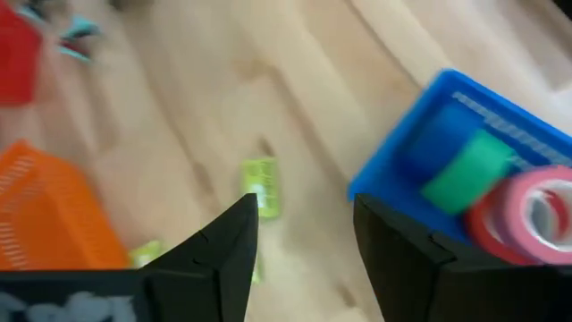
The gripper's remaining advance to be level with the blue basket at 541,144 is 8.9 cm.
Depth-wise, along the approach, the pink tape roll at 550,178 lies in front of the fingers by 7.0 cm.
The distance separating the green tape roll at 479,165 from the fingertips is 13.2 cm.
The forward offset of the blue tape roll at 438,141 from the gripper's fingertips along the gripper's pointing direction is 8.5 cm.
